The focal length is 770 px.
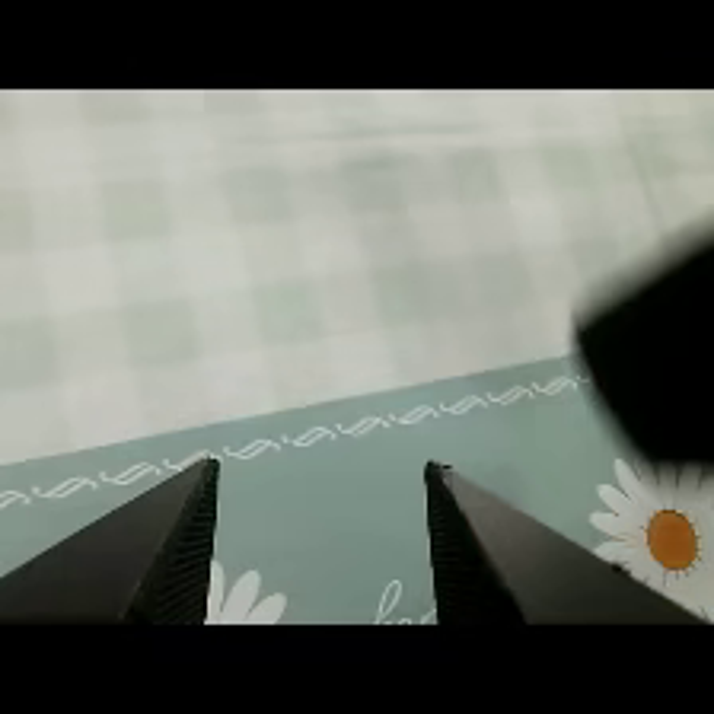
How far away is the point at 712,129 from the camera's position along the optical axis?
0.598 meters

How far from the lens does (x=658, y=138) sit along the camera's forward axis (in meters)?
0.580

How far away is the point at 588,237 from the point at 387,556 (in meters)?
0.268

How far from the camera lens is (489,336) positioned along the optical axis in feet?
1.637

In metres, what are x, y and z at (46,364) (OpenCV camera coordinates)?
(-0.157, -0.002, 0.419)

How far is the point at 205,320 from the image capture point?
1.476ft

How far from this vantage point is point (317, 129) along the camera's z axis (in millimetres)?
501

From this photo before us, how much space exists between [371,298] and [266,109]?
5.52 inches

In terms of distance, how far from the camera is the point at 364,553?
440 millimetres

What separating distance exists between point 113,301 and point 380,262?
16.7 centimetres

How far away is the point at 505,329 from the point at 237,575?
23.2 cm

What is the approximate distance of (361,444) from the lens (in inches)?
17.99

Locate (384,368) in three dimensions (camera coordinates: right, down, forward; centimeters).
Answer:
(3.2, -0.1, 47.3)

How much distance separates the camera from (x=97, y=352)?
1.404 feet

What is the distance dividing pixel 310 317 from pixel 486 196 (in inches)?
6.19

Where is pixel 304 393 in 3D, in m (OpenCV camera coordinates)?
(-0.017, 0.014, 0.455)

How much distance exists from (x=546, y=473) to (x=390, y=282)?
157mm

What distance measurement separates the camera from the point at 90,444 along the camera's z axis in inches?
16.33
